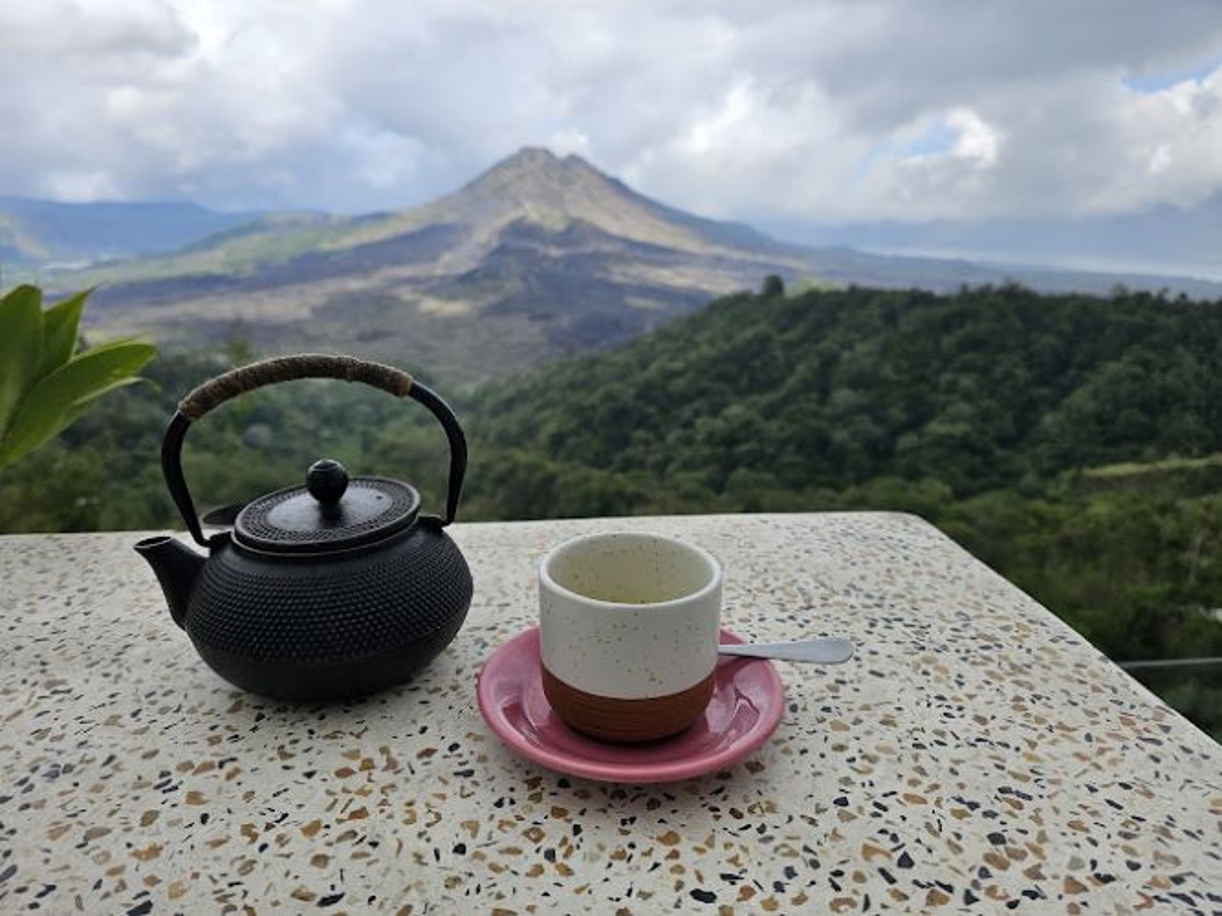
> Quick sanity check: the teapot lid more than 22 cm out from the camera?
yes
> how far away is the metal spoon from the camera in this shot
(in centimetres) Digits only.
47.7
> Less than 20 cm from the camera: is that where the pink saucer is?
no
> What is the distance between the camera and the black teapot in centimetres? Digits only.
46.2
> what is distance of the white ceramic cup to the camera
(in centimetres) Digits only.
41.0
